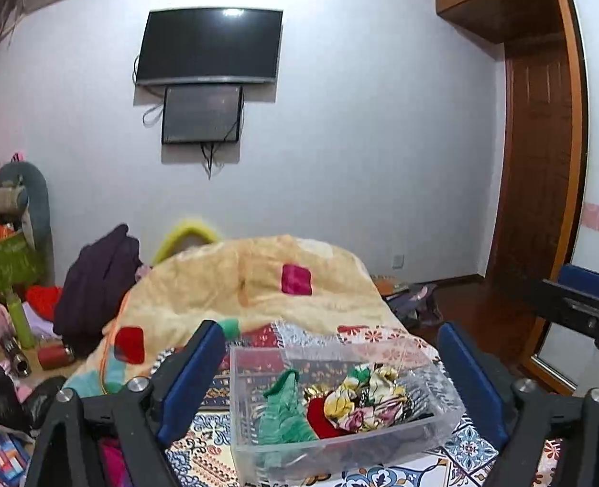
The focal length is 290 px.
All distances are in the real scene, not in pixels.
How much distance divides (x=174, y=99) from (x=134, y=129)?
10.73 inches

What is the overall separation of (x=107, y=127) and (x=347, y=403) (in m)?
1.621

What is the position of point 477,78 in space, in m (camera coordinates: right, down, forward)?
(1.290, -1.254, 1.645)

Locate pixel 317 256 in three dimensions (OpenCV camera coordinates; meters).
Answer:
(0.051, 0.038, 0.859)

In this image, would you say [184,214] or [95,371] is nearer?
[95,371]

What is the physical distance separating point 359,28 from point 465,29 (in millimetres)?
952

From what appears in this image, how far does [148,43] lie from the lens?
3.544 feet

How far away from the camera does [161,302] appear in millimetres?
689

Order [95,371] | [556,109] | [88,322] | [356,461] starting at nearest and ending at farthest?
1. [356,461]
2. [95,371]
3. [88,322]
4. [556,109]

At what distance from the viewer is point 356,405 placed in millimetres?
269

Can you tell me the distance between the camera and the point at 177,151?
4.478 ft

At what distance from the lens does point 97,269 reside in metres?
0.707

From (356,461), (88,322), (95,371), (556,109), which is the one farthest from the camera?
(556,109)

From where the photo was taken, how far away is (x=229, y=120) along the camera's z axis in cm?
132.0

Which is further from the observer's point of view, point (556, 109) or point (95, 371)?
point (556, 109)

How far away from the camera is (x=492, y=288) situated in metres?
1.984

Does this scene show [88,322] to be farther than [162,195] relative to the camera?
No

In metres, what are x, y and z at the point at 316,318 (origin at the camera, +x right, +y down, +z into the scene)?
(0.038, 0.174, 0.669)

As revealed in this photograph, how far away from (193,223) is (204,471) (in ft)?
4.543

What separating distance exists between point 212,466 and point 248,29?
1.627 meters

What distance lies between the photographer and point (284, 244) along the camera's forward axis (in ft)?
2.799

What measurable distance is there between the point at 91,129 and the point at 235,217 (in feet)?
3.208

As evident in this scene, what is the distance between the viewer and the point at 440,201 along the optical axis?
6.036ft
